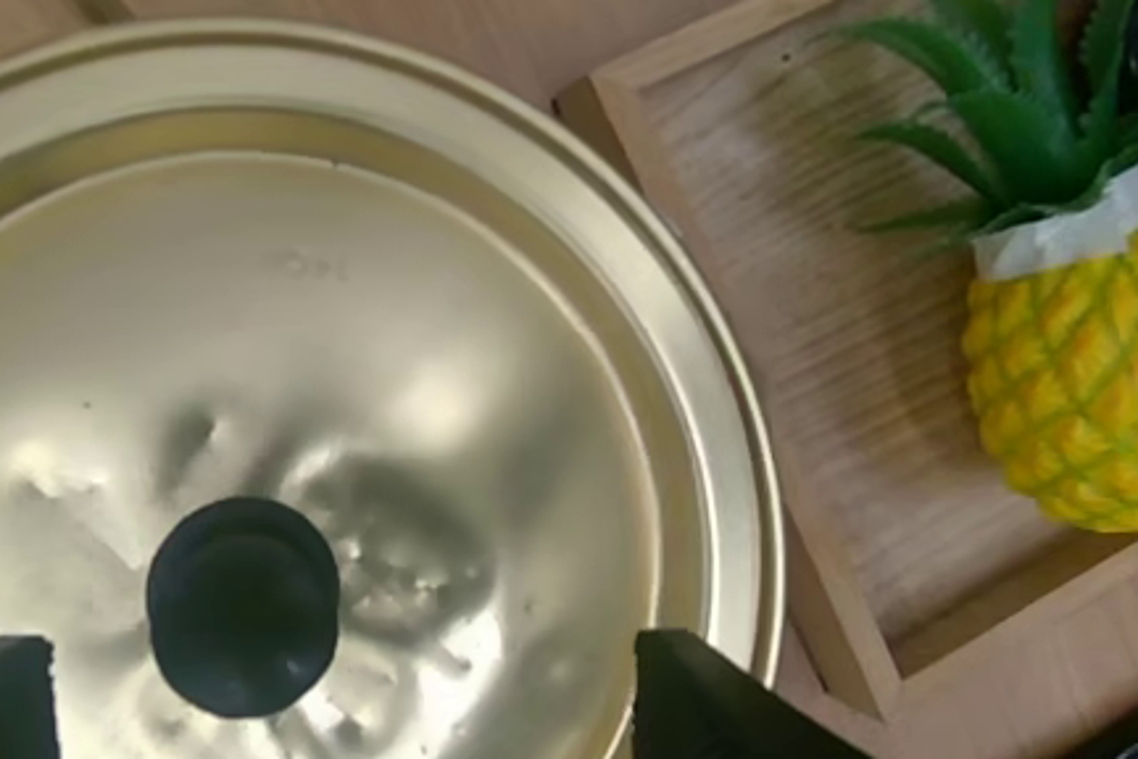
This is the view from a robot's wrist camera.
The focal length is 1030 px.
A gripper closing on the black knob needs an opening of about 26 mm.
